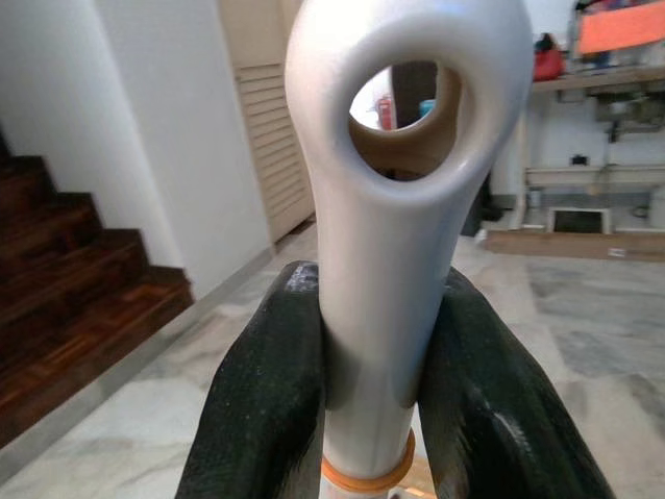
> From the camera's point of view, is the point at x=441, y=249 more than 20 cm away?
Nope
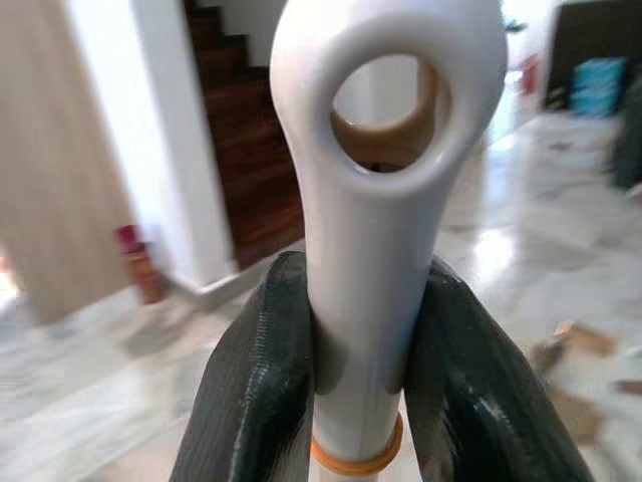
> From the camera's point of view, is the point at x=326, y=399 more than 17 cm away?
Nope
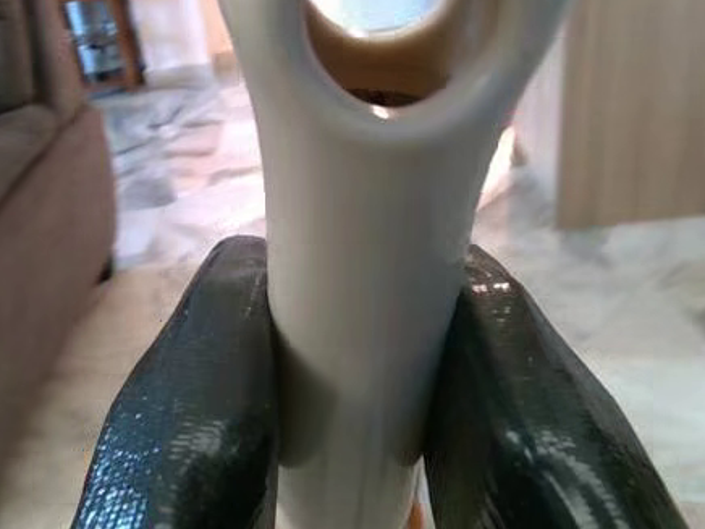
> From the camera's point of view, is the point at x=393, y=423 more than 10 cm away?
Nope
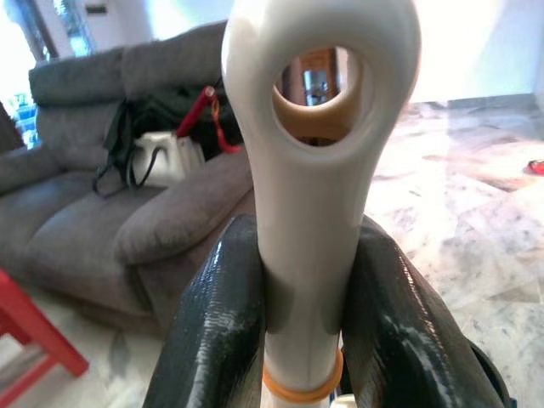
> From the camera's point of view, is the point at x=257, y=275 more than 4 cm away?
Yep
